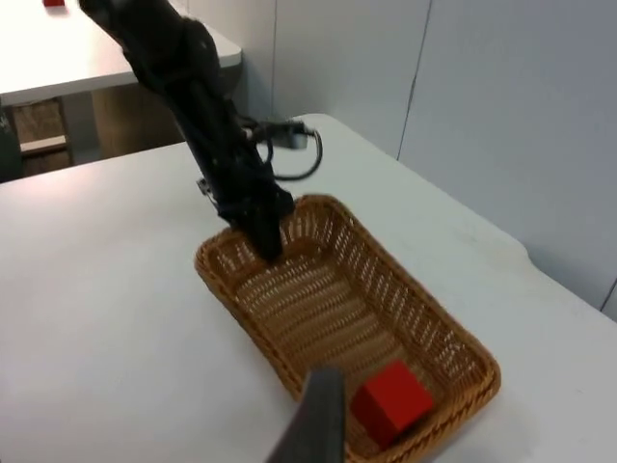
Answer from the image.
The basket @ column 327, row 299 appears at a camera distance of 27.5 inches.
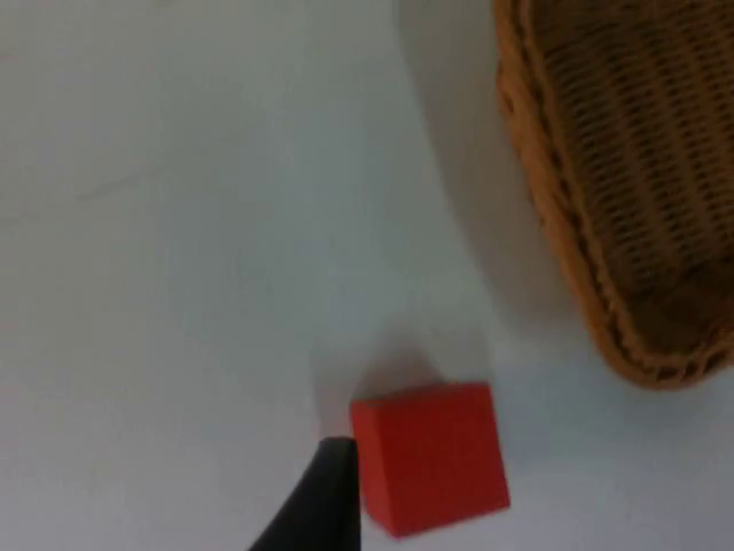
Point column 432, row 284 appears at a camera distance of 13.5 inches.
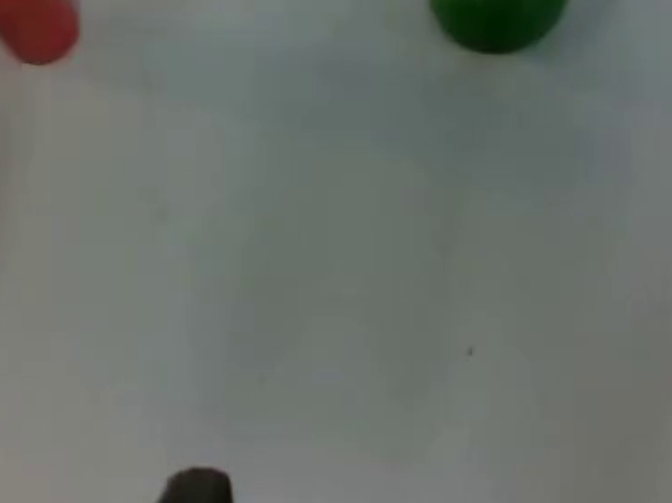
The table @ column 336, row 327 appears at a camera distance of 14.4 inches.
